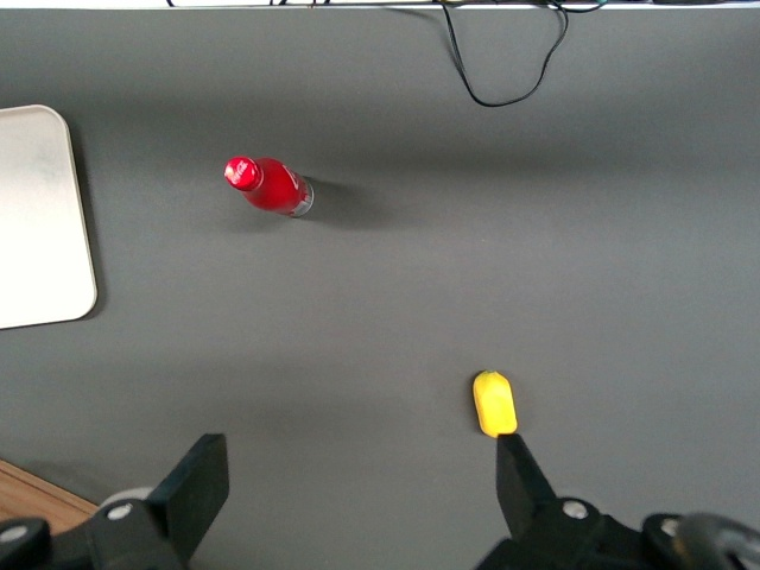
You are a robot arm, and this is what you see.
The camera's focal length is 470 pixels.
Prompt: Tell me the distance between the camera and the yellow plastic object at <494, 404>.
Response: around 57.8 centimetres

